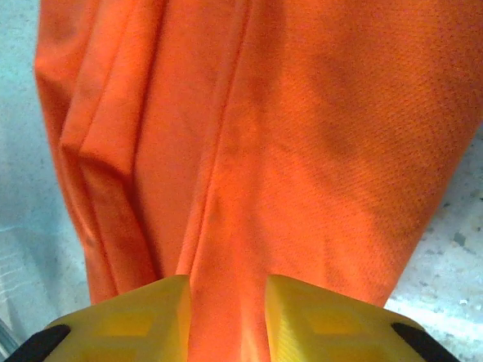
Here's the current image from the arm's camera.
Query: Move the end effector until it points at the orange t-shirt at (287, 120) — how far in each direction, sideways and vertical (millimeters)? Leave out the unit. Use signs: + is right and up.
Result: 24, 35
Query: If the hand keeps moving straight where it points, how far until the fingertips are level with the orange t-shirt at (287, 120) (millimeters)? Leave out the unit.
Result: 54
